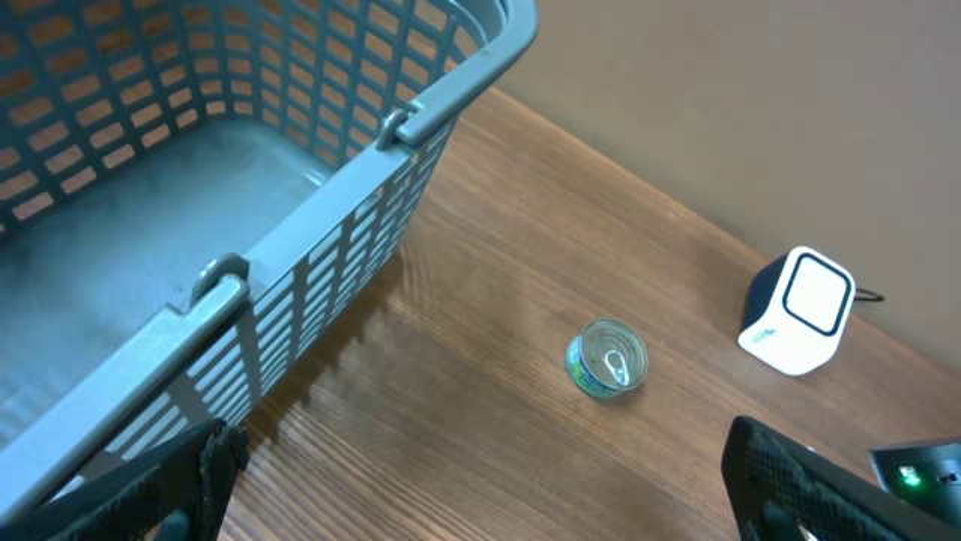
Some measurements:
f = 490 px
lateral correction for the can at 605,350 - right
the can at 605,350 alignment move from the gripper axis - 0.12m to the right, 0.21m down
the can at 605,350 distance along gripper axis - 0.33m
